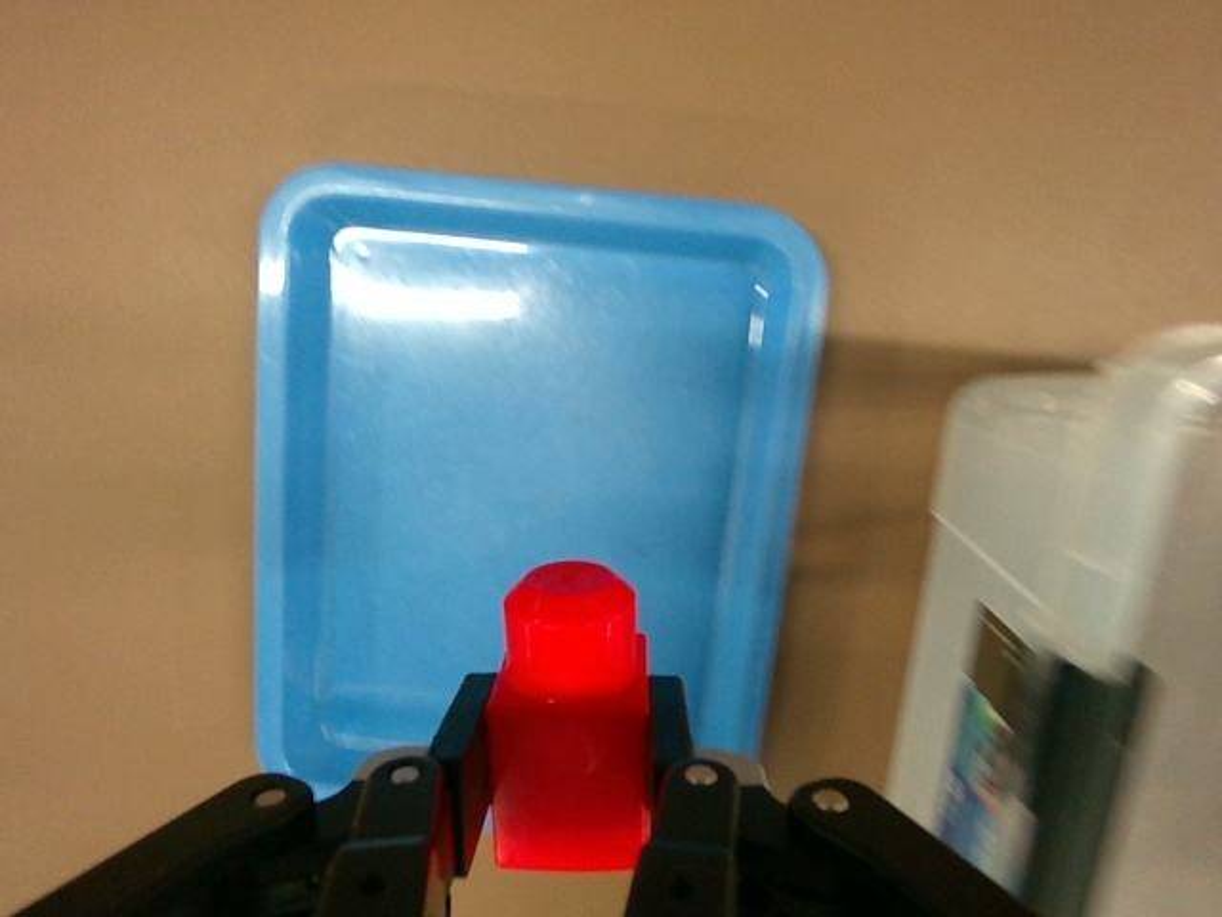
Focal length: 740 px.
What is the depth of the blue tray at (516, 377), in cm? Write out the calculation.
Real size ≈ 26.7 cm
Edges: (257, 477), (794, 492)
Apparent size = √((794 - 257)² + (492 - 477)²) = 537 px
Depth = focal length × real size / apparent size = 740 × 26.7 / 537 = 36.8 cm
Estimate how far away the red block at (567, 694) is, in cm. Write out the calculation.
Real size ≈ 6.0 cm
Edges: (565, 562), (571, 870)
Apparent size = √((571 - 565)² + (870 - 562)²) = 308 px
Depth = focal length × real size / apparent size = 740 × 6.0 / 308 = 14.4 cm
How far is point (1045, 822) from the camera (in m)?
0.233
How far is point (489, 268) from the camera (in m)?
0.368
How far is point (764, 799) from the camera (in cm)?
11.9
